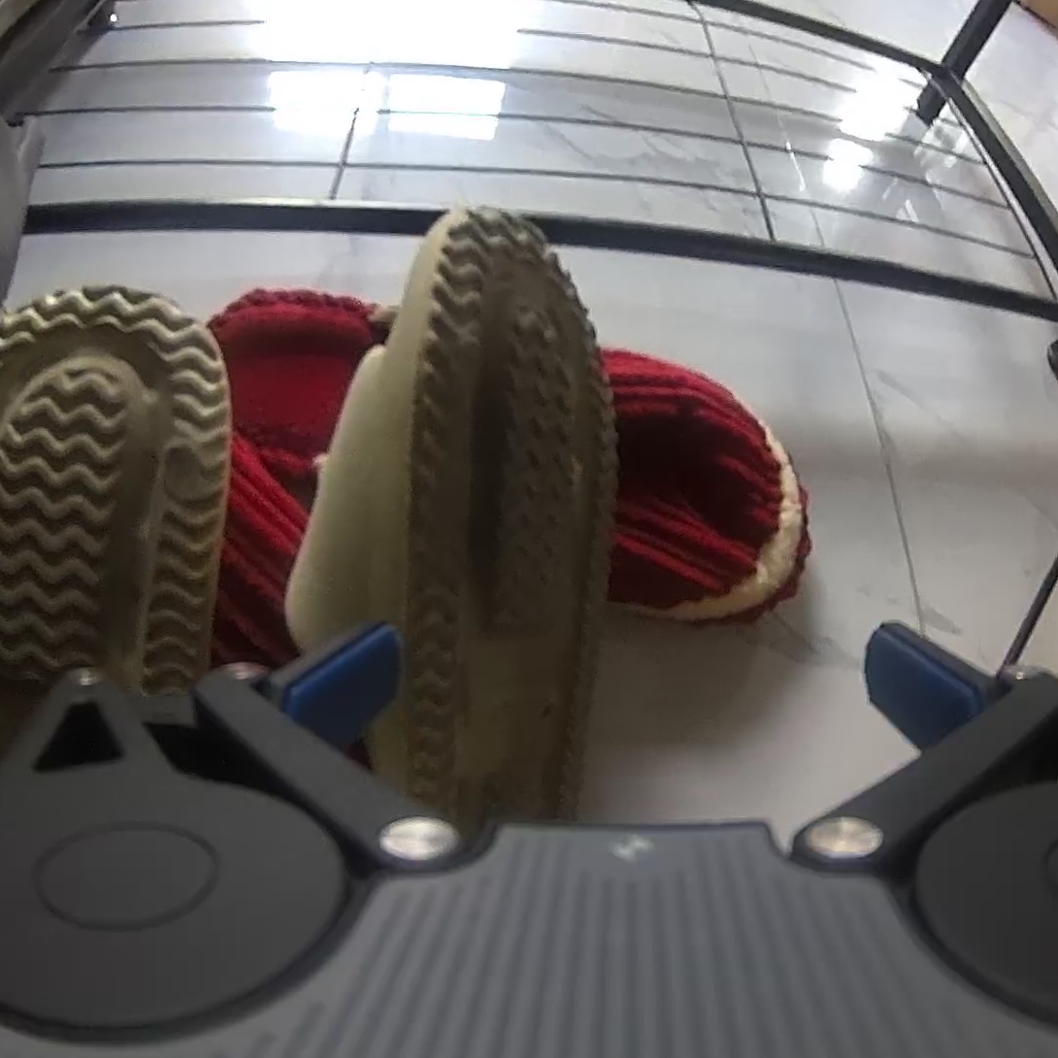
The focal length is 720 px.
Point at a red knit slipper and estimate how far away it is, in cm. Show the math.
Pixel: (711, 539)
Endpoints: (705, 377), (711, 621)
Span in pixels = √((711 - 705)² + (621 - 377)²) = 244 px
True span ≈ 9.5 cm
Distance from the camera = focal length × true span / span in pixels = 720 × 9.5 / 244 = 28.0 cm
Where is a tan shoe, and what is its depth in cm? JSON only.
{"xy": [464, 490], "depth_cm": 16.3}
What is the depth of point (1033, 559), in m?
0.358
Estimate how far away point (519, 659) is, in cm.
19.1
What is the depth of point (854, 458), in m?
0.353
